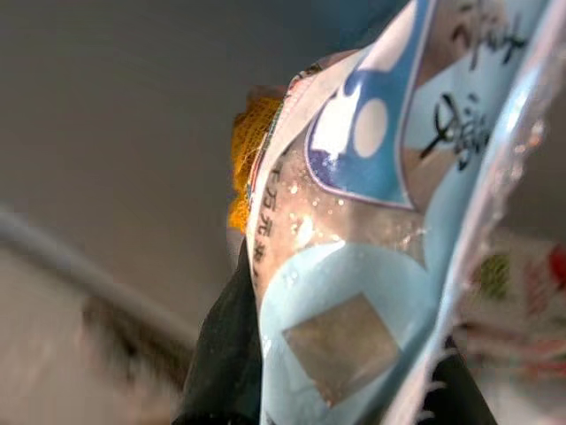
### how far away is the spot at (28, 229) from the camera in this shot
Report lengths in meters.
0.155

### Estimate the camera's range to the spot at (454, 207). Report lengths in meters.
0.061

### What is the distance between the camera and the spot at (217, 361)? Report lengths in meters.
0.059

